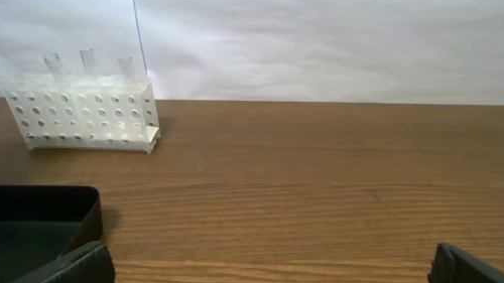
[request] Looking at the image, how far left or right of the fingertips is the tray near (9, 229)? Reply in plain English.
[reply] It comes to 0.275 m left.
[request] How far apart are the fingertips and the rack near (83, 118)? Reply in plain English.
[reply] Roughly 0.436 m.
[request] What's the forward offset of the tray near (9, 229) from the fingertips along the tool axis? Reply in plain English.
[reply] The tray near (9, 229) is 0.151 m ahead.
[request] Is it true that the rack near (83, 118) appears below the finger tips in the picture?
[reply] No.
